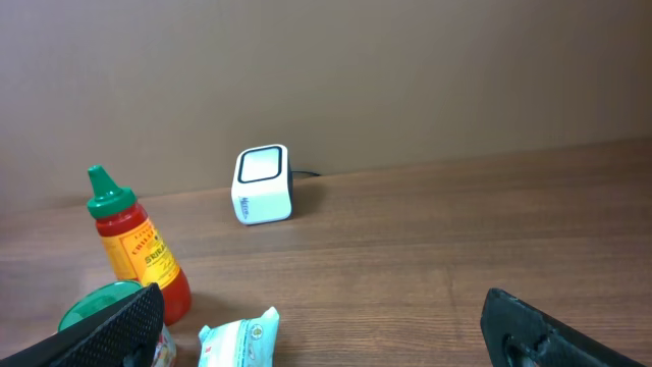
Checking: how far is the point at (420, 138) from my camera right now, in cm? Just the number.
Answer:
59.6
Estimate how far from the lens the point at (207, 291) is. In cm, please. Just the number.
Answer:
39.8
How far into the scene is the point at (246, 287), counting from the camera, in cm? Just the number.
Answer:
39.1
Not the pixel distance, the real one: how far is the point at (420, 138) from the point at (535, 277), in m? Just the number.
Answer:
0.324
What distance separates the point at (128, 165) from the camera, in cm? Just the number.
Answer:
68.9
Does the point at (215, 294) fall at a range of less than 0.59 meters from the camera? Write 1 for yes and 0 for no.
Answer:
1
